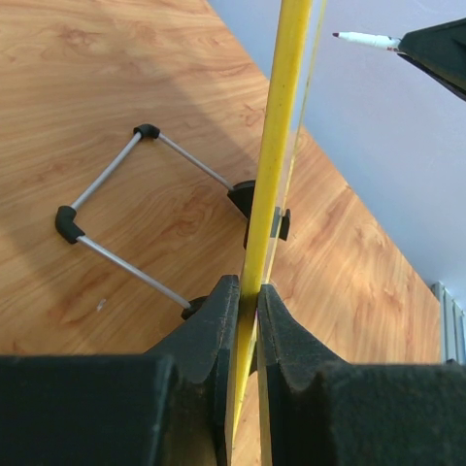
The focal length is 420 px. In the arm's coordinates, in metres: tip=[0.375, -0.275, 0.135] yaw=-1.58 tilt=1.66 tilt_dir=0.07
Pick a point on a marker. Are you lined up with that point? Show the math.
Marker: pixel (386, 43)
Where the gripper would land, going straight down: (90, 404)
Error right in the image ≈ 0.070 m
Error up in the image ≈ 0.235 m
Image right, in the arm's axes = (cos(yaw), sin(yaw)) = (cos(-1.58), sin(-1.58)) = (-0.009, -1.000)
Image up, in the arm's axes = (-sin(yaw), cos(yaw)) = (1.000, -0.009)
Move = error right × image right + error up × image up = 0.070 × (-0.009, -1.000) + 0.235 × (1.000, -0.009) = (0.234, -0.072) m
Goal = tip + move = (0.375, -0.275) + (0.234, -0.072) = (0.609, -0.347) m
Length of the move = √(0.234² + (-0.072)²) = 0.245 m
Lined up (within 0.02 m)? 0.245 ≥ 0.02, so no
